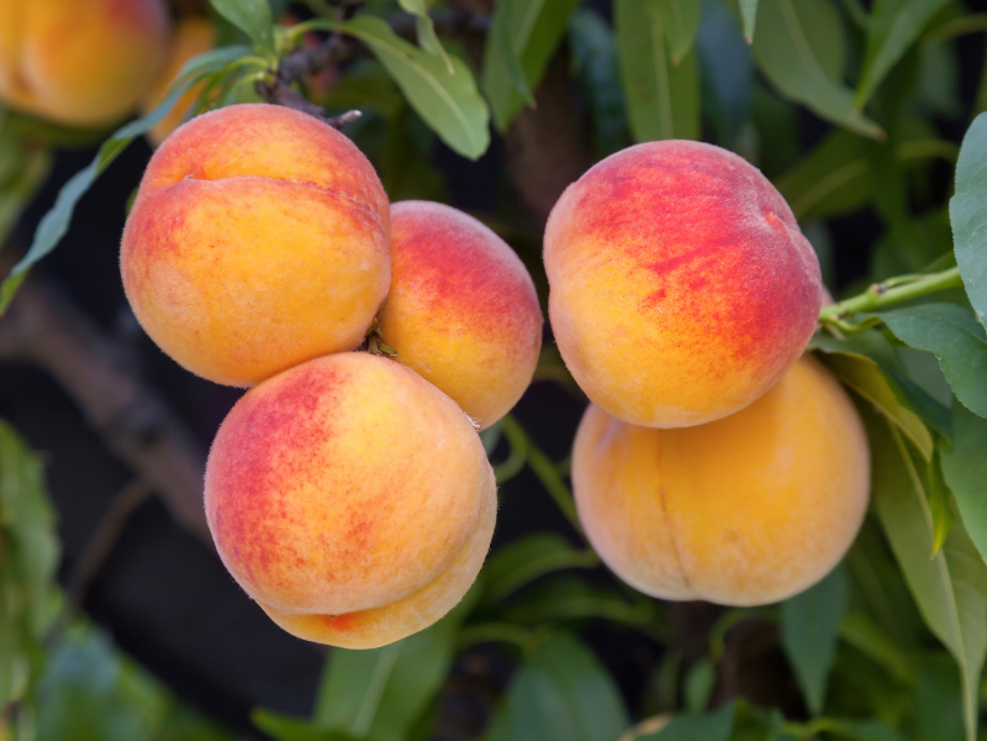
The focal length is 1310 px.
The span of the yellow peach located at (728, 494) along its longest direction is 7.3 cm.
Measured across, the peach located at (351, 500) comes to 6.1 cm.
The true width of the narrow green leaf located at (427, 84) is 1.8 cm.
Looking at the yellow peach located at (728, 494) and the shaded leaf located at (814, 634), what sits nearer the lens is the yellow peach.
The depth at the green stem located at (890, 295) is 34.0 cm.
